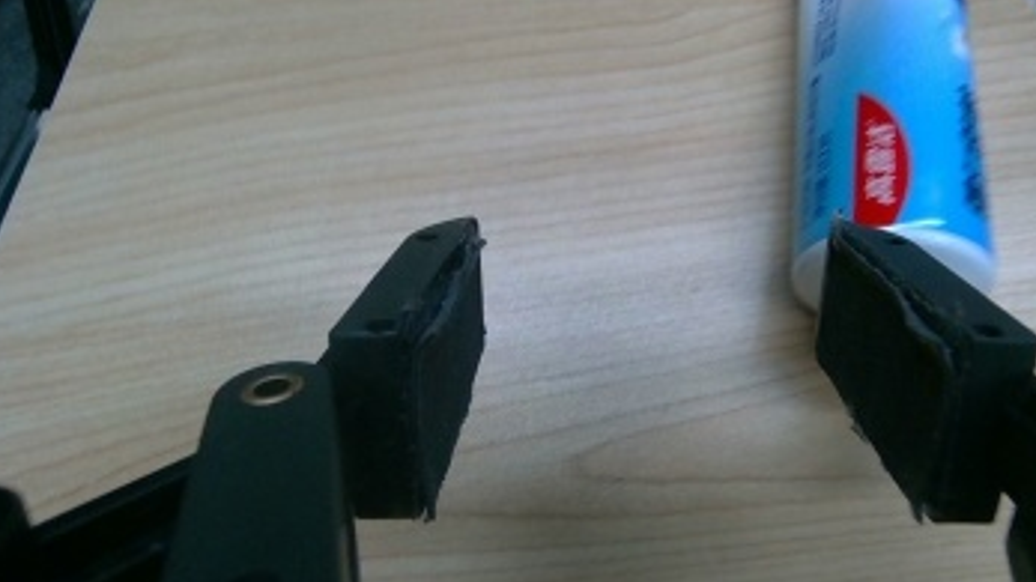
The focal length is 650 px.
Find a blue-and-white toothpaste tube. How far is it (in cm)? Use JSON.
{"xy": [888, 114], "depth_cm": 13.2}
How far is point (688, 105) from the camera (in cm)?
18.2
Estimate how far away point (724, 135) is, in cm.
17.7
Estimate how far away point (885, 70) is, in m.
0.140
